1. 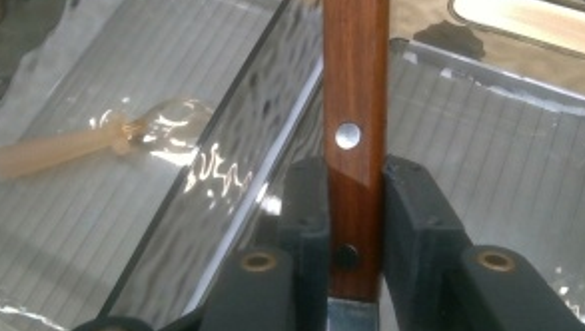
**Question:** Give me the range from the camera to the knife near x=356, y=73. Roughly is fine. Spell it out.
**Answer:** Eighty-two millimetres

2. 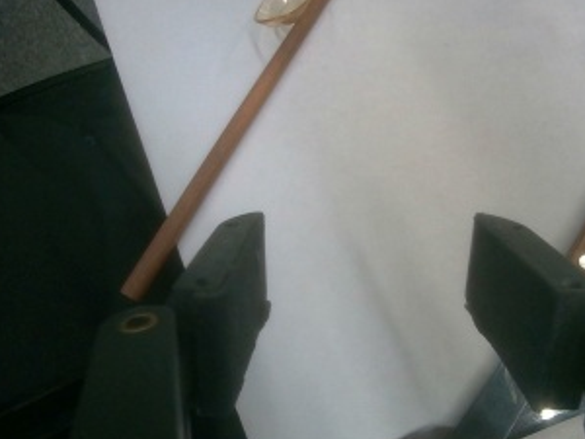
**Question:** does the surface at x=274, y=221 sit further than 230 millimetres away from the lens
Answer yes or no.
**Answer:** No

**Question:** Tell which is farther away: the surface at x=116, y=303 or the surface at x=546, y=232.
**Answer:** The surface at x=116, y=303

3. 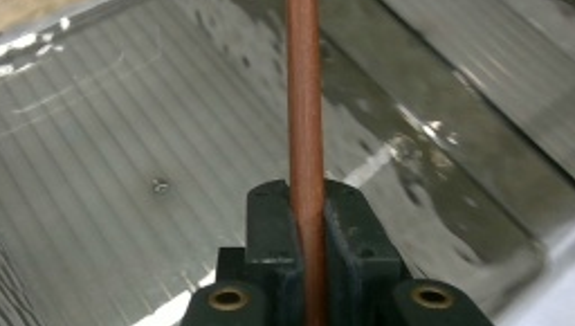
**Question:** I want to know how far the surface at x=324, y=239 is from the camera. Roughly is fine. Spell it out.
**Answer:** Ninety-four millimetres

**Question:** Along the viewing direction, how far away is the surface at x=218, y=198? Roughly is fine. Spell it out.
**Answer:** Two hundred thirty-eight millimetres

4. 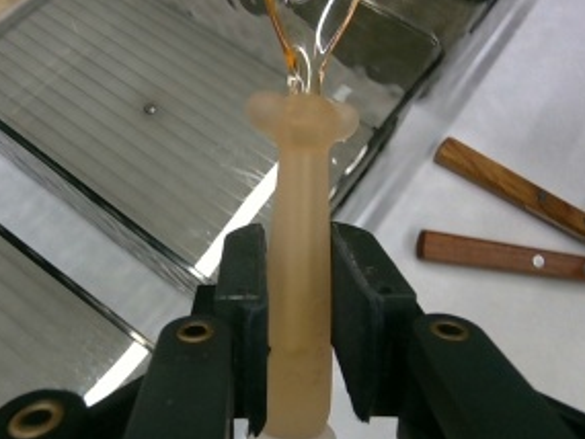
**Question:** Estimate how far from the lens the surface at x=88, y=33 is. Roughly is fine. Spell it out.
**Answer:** Two hundred eighty-seven millimetres

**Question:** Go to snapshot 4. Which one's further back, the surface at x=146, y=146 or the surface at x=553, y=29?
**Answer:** The surface at x=553, y=29

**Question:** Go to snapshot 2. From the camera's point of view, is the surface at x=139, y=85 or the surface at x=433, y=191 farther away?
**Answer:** The surface at x=139, y=85

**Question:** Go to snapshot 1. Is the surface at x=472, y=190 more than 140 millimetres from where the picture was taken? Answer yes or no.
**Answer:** Yes

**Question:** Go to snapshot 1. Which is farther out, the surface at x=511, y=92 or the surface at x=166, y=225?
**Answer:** The surface at x=511, y=92

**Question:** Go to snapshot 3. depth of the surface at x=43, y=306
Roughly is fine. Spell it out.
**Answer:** Two hundred millimetres

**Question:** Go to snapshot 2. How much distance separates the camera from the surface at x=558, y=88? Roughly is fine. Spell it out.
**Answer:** One hundred seventy-five millimetres

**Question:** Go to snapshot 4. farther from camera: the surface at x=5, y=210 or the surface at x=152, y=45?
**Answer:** The surface at x=152, y=45

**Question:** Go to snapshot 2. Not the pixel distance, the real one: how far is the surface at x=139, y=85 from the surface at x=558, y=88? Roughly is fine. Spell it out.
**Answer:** One hundred eighty-eight millimetres

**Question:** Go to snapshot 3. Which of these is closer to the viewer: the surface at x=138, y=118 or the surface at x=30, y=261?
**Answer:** The surface at x=30, y=261

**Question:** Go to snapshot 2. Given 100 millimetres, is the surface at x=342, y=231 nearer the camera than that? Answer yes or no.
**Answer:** No

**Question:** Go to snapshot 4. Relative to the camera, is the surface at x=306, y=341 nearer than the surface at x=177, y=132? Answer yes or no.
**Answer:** Yes

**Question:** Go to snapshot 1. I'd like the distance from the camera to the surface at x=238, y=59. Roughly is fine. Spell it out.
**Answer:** Two hundred eighty-one millimetres

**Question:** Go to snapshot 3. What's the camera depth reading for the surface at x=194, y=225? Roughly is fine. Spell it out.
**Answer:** Two hundred twenty-eight millimetres

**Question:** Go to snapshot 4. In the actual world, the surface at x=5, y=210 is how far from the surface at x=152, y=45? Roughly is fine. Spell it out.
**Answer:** One hundred thirty-nine millimetres

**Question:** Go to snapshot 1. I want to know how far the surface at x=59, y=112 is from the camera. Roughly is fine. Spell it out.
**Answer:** Two hundred eighty-four millimetres

